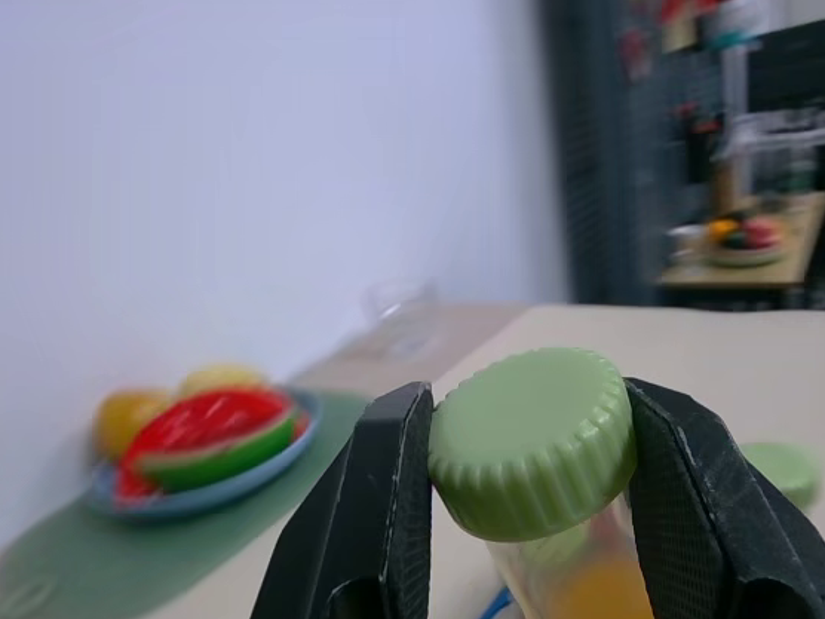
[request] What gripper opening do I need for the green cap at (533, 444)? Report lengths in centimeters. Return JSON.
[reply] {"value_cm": 2.9}
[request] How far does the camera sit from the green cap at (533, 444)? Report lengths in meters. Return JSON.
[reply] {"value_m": 0.078}
